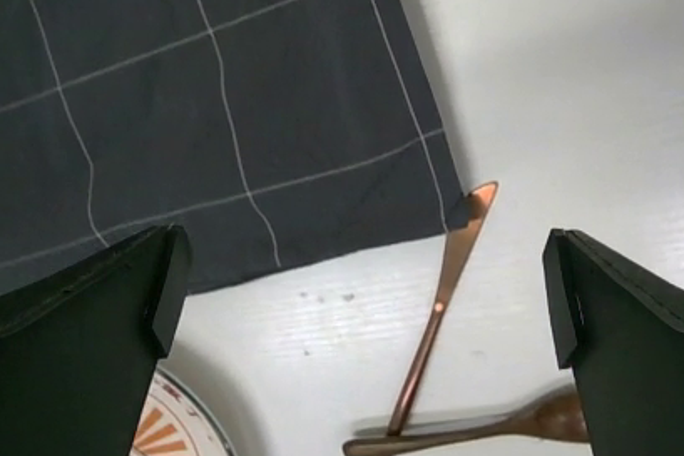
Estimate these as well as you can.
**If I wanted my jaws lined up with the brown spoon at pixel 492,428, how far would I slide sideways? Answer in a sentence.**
Compared with the fingertips, the brown spoon at pixel 492,428 sits off to the side by 6.2 cm to the right.

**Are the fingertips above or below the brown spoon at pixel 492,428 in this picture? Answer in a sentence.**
The fingertips appear above the brown spoon at pixel 492,428 in the picture.

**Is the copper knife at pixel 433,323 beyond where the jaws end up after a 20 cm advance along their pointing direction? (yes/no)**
No.

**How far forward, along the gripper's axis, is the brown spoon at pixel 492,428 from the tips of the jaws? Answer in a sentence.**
The axial distance from the jaws to the brown spoon at pixel 492,428 is 3.7 cm.

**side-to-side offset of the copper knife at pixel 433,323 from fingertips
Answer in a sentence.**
The left-right offset of the copper knife at pixel 433,323 with respect to the end effector is 2.9 cm to the right.

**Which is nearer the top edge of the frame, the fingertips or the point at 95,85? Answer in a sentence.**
The point at 95,85 is nearer the top of the frame than the fingertips.

